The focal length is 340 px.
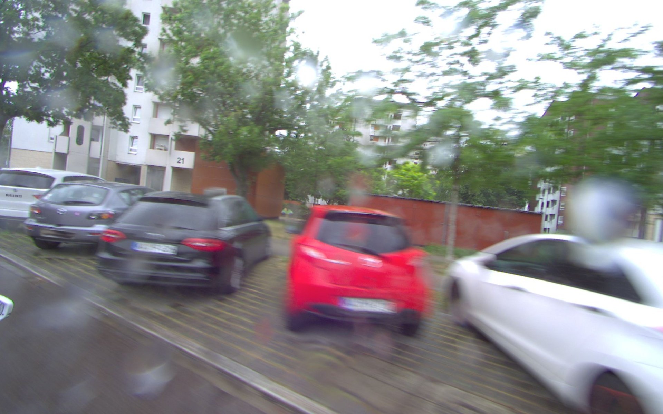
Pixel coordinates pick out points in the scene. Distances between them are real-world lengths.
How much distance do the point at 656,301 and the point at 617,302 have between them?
0.88 feet

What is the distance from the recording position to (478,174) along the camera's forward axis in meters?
10.4

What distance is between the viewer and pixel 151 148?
29.9 m

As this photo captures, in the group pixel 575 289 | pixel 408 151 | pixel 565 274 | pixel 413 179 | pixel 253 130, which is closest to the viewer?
pixel 575 289

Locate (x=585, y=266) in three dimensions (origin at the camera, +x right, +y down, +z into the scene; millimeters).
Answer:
(2147, 415, 2898)

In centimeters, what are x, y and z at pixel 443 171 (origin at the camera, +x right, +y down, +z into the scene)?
(344, -134, 1062)

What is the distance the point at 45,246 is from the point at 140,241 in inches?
158

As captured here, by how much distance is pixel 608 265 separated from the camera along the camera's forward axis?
2604 mm

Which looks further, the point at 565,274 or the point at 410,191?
the point at 410,191

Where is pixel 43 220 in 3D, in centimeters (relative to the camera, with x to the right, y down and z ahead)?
(-533, 7, 627)

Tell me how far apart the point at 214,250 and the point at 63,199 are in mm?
3981

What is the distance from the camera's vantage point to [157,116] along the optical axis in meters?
30.2

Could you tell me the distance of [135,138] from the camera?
3031cm

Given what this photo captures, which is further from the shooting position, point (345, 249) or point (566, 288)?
point (345, 249)

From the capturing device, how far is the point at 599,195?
1075cm

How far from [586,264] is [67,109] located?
1826 cm

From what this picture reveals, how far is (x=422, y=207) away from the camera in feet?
55.3

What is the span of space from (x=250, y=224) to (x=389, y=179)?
21568 mm

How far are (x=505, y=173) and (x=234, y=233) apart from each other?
720cm

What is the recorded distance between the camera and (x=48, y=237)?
621 cm

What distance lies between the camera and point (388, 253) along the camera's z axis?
12.0ft

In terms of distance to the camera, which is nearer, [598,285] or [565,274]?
[598,285]

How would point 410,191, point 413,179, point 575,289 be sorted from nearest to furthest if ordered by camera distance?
point 575,289
point 413,179
point 410,191
